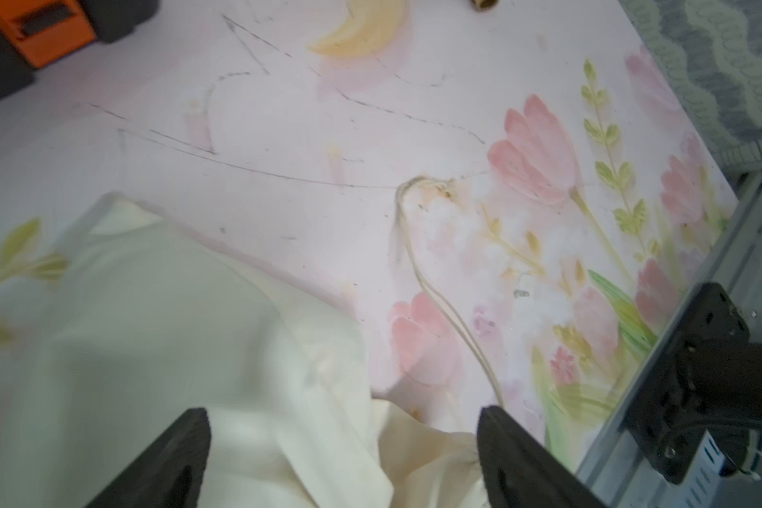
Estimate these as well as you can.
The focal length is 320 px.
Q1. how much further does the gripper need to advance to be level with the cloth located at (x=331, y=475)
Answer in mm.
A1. 32

